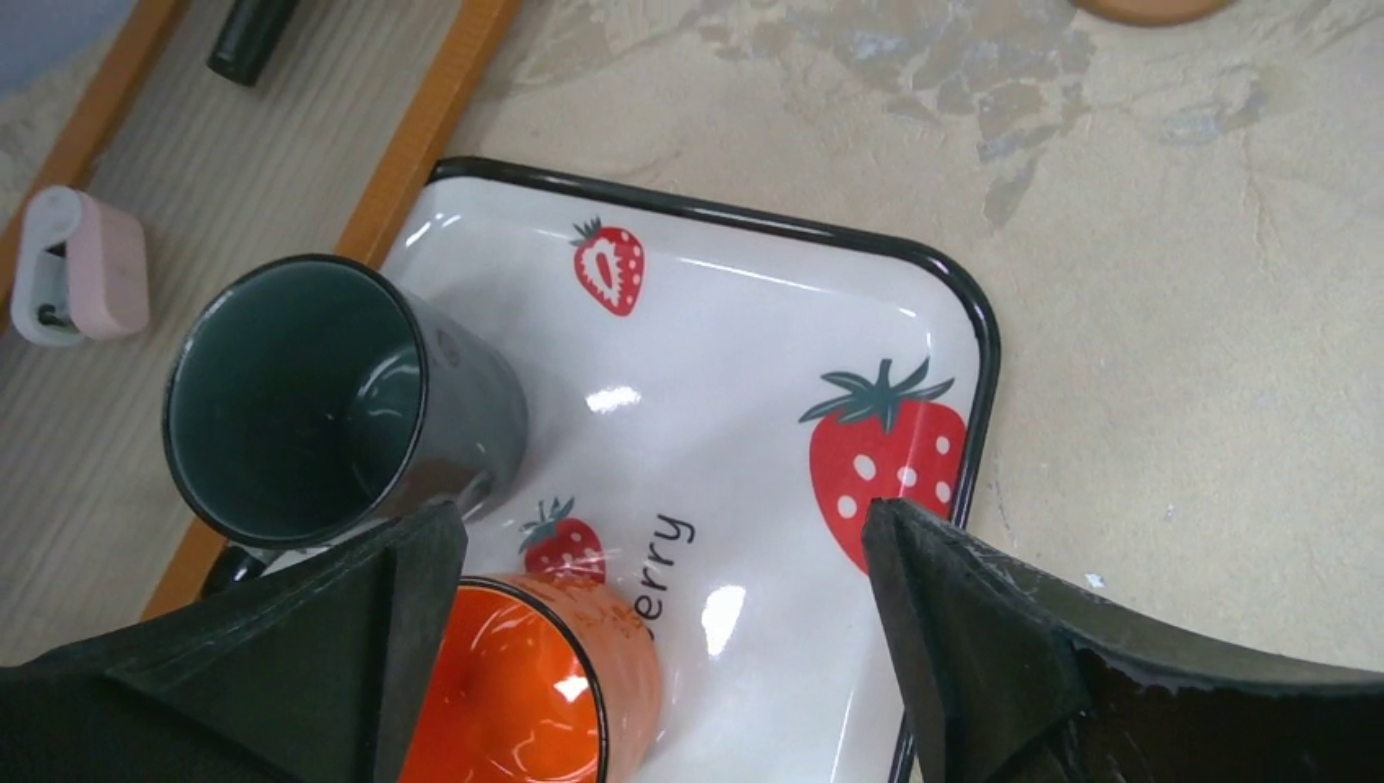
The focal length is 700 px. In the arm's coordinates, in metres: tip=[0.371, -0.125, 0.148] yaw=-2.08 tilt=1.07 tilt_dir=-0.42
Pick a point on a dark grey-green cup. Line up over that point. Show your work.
Dark grey-green cup: at (348, 411)
Going straight down, the gripper lands at: (736, 537)
Gap right in the picture ≈ -0.159 m
Gap up in the picture ≈ 0.052 m
Picture right, in the arm's axes = (cos(yaw), sin(yaw)) = (cos(-2.08), sin(-2.08)) = (-0.487, -0.873)
Picture up, in the arm's axes = (-sin(yaw), cos(yaw)) = (0.873, -0.487)
Move = gap right × picture right + gap up × picture up = -0.159 × (-0.487, -0.873) + 0.052 × (0.873, -0.487) = (0.123, 0.113) m
Goal = tip + move = (0.371, -0.125) + (0.123, 0.113) = (0.494, -0.012) m
Distance to move = √(0.123² + 0.113²) = 0.167 m
Lined up already (within 0.02 m)? 0.167 ≥ 0.02, so no
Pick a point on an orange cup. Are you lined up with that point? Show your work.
Orange cup: at (545, 689)
Going straight down, the gripper lands at: (736, 537)
Gap right in the picture ≈ -0.073 m
Gap up in the picture ≈ -0.057 m
Picture right, in the arm's axes = (cos(yaw), sin(yaw)) = (cos(-2.08), sin(-2.08)) = (-0.487, -0.873)
Picture up, in the arm's axes = (-sin(yaw), cos(yaw)) = (0.873, -0.487)
Move = gap right × picture right + gap up × picture up = -0.073 × (-0.487, -0.873) + (-0.057) × (0.873, -0.487) = (-0.014, 0.091) m
Goal = tip + move = (0.371, -0.125) + (-0.014, 0.091) = (0.357, -0.034) m
Distance to move = √((-0.014)² + 0.091²) = 0.092 m
Lined up (within 0.02 m)? 0.092 ≥ 0.02, so no
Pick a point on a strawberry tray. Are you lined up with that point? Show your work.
Strawberry tray: at (751, 351)
Going straight down, the gripper lands at: (736, 537)
Gap right in the picture ≈ 0.007 m
Gap up in the picture ≈ 0.073 m
Picture right, in the arm's axes = (cos(yaw), sin(yaw)) = (cos(-2.08), sin(-2.08)) = (-0.487, -0.873)
Picture up, in the arm's axes = (-sin(yaw), cos(yaw)) = (0.873, -0.487)
Move = gap right × picture right + gap up × picture up = 0.007 × (-0.487, -0.873) + 0.073 × (0.873, -0.487) = (0.060, -0.042) m
Goal = tip + move = (0.371, -0.125) + (0.060, -0.042) = (0.431, -0.167) m
Distance to move = √(0.060² + (-0.042)²) = 0.073 m
Lined up (within 0.02 m)? 0.073 ≥ 0.02, so no
